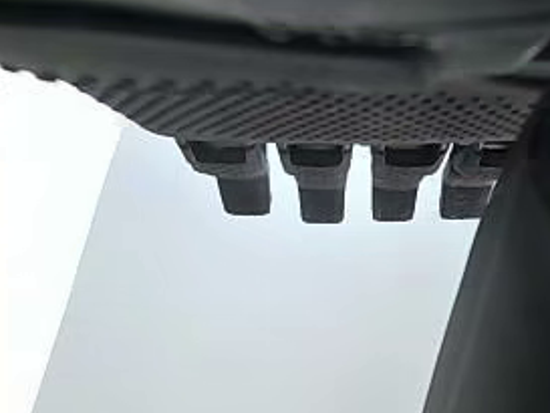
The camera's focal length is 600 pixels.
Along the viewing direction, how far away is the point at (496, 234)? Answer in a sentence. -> In this image, the depth of the point at (496, 234) is roughly 58mm.
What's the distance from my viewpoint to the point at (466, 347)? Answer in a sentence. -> From the lens, the point at (466, 347) is about 61mm away.
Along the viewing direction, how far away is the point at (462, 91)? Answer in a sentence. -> Measured from the camera, the point at (462, 91) is 62mm away.
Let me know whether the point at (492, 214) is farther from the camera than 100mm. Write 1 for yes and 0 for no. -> 0
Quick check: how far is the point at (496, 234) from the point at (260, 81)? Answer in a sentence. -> A string stretched from the point at (496, 234) to the point at (260, 81) would measure 29mm.
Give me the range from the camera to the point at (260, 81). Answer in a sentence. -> The distance between the camera and the point at (260, 81) comes out to 65mm.
